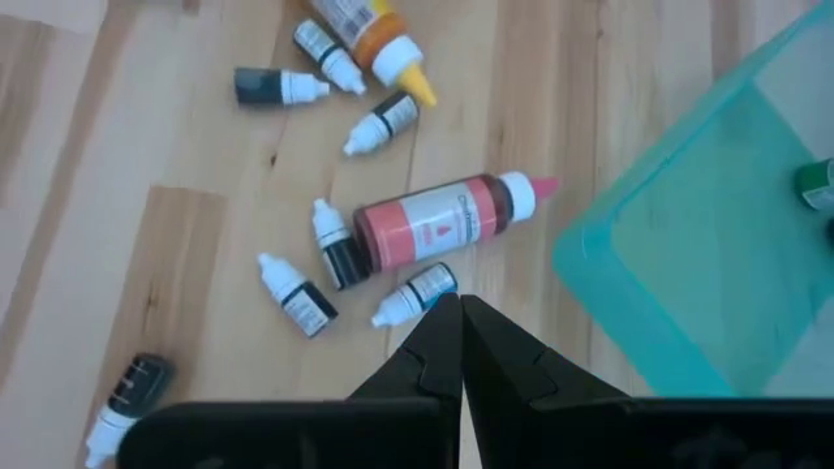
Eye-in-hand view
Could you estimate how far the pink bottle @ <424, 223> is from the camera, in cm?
Approximately 21.0 cm.

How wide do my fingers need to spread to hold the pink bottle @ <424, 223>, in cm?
Approximately 3.2 cm.

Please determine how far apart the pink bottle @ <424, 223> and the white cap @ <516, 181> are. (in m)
Approximately 0.060 m.

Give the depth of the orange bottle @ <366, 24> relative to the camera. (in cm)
Approximately 22.6 cm.

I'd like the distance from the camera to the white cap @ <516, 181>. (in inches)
Approximately 9.1 in.

